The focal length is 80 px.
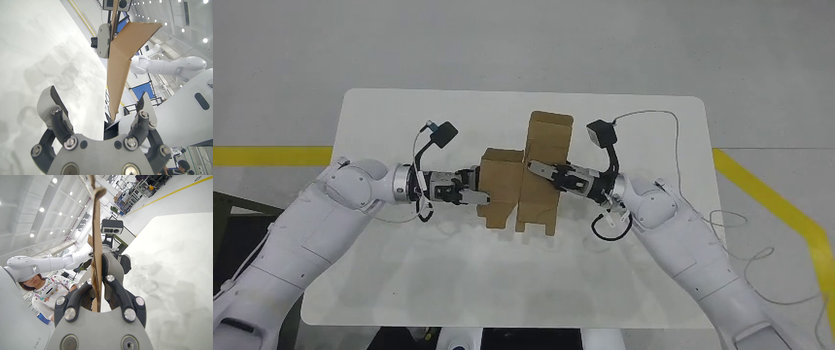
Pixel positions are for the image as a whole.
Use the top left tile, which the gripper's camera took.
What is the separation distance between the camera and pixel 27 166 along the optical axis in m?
0.128

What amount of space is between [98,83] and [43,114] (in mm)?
438

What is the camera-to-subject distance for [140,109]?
98 mm

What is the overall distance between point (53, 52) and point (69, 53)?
8.3cm

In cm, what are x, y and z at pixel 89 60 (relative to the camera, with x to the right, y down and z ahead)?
(-8.0, -17.8, 49.9)

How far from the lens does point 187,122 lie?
0.923ft

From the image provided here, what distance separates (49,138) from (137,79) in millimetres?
4017

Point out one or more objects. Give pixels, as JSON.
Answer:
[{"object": "cardboard", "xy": [120, 65]}]

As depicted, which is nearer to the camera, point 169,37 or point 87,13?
point 87,13

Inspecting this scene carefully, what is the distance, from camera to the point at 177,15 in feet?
10.220

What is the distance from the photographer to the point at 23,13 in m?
0.216

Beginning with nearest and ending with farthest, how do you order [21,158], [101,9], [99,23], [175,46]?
[21,158] < [101,9] < [99,23] < [175,46]

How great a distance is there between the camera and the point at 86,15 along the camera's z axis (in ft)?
7.579

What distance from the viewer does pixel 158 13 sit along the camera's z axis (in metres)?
4.063

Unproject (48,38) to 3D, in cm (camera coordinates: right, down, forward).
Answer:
(-19.6, -18.9, 28.1)

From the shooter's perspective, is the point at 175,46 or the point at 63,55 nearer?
the point at 63,55

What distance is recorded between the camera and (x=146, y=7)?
14.829 ft

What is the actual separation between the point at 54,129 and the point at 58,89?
0.210 meters
